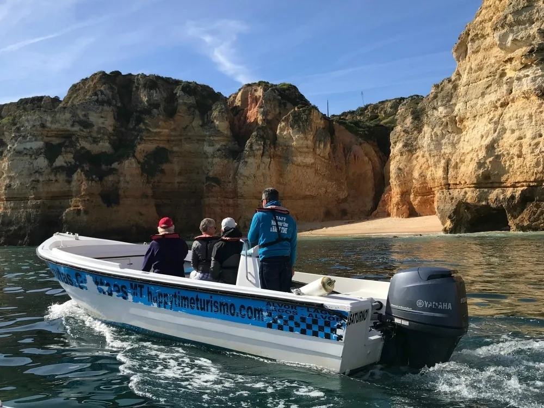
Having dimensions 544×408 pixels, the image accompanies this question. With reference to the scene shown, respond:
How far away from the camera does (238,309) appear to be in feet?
16.3

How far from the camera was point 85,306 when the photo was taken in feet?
23.4

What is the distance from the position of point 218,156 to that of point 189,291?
101ft

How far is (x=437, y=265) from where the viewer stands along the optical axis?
38.3 ft

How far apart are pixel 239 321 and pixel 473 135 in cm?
2304

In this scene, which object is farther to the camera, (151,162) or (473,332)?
(151,162)

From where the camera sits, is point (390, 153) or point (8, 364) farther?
point (390, 153)

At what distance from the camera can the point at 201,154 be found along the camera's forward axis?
36.8m

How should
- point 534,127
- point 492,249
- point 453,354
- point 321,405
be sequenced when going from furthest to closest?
1. point 534,127
2. point 492,249
3. point 453,354
4. point 321,405

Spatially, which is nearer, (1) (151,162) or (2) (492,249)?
(2) (492,249)

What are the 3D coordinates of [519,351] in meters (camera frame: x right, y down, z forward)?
(2.49, 1.48, 4.66)

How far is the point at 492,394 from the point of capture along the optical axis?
3.76 m

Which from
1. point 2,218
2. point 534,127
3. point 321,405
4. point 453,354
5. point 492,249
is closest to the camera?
point 321,405

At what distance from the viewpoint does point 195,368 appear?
4805 mm

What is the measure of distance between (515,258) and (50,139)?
33.1 m

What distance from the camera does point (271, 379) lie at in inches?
171

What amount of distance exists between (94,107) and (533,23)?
29.3 m

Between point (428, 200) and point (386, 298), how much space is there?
26.4 metres

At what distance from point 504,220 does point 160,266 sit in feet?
74.5

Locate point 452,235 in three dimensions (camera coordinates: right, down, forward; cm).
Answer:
(880, 152, 2259)

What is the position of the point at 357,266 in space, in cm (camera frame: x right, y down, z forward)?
(226, 167, 1232)

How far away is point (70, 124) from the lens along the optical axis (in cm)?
3500

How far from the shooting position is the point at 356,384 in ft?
13.7
